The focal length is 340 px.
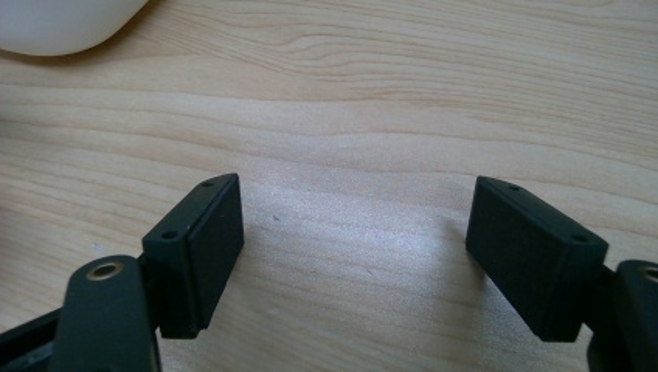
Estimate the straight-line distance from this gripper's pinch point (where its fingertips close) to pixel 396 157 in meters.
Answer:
0.024

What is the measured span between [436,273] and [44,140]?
14.3cm

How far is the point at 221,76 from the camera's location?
0.449ft

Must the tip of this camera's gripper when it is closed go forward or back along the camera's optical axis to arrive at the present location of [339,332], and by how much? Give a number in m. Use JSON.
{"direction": "back", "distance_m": 0.021}

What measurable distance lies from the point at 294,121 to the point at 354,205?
41 mm

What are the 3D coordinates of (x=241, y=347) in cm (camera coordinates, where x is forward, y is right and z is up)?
(8.9, -2.3, -4.3)

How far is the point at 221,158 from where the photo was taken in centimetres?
11.8

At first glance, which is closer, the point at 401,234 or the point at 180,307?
the point at 180,307

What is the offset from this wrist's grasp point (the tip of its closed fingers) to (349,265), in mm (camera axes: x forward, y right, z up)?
(-12, -2, -17)

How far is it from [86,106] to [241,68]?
0.061 metres

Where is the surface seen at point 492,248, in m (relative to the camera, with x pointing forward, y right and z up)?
(0.081, 0.039, -0.015)

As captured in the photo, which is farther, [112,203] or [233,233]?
[112,203]

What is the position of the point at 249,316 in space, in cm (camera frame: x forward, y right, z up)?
(9.3, -2.2, -3.6)

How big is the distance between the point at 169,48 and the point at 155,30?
0.015 metres

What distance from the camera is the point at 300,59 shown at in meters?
0.142

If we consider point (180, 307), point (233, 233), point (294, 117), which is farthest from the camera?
point (294, 117)

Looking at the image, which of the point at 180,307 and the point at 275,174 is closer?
the point at 180,307

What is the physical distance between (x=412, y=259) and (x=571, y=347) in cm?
4.3

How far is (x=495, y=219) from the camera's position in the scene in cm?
7.9

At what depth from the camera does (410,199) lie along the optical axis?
112 millimetres

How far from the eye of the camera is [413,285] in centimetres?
9.8

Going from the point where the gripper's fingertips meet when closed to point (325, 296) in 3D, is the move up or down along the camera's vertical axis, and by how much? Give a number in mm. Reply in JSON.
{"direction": "down", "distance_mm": 25}

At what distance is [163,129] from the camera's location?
0.124 metres

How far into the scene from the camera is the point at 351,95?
0.437 feet

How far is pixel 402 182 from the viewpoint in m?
0.115

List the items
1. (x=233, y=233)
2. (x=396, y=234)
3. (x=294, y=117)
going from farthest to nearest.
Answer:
(x=294, y=117) > (x=396, y=234) > (x=233, y=233)

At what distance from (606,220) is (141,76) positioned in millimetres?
178
